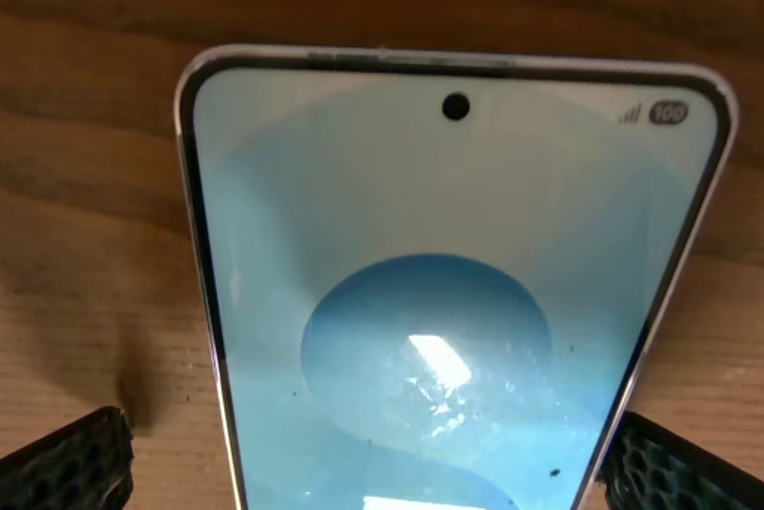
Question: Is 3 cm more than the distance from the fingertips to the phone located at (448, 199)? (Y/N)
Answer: N.

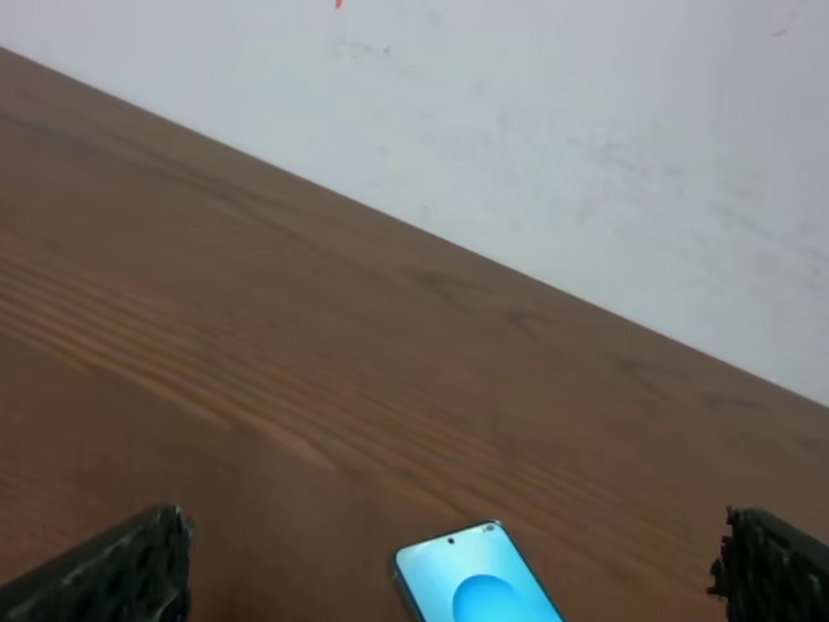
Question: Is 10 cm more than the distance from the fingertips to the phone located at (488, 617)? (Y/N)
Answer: N.

